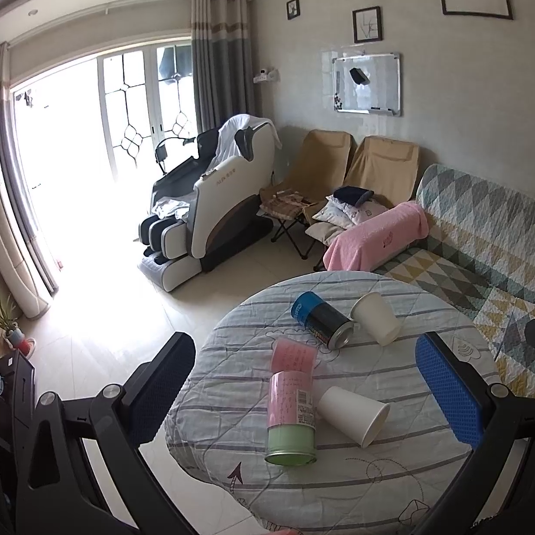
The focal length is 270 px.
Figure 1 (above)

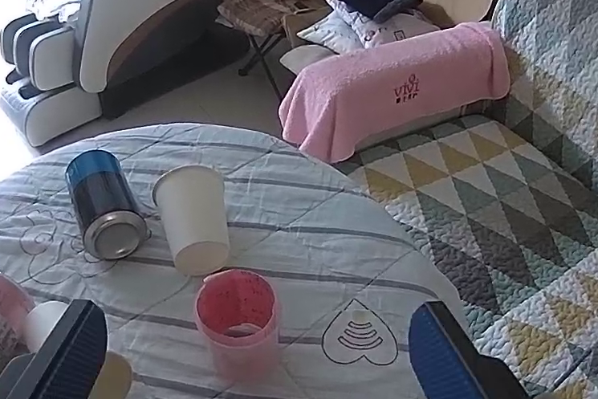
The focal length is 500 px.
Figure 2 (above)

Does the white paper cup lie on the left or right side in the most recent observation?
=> left
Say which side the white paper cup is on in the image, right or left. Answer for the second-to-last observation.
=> right
